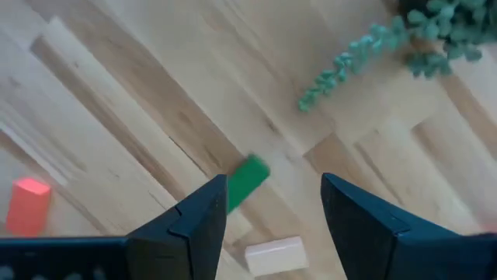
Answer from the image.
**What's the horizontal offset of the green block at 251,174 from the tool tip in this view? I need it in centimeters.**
The horizontal offset in the image from the tool tip to the green block at 251,174 is 1.3 centimeters left.

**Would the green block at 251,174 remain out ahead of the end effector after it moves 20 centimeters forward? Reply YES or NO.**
NO.

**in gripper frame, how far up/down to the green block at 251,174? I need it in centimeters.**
In the end effector's frame, the vertical correction needed to align with the green block at 251,174 is 6.1 centimeters down.

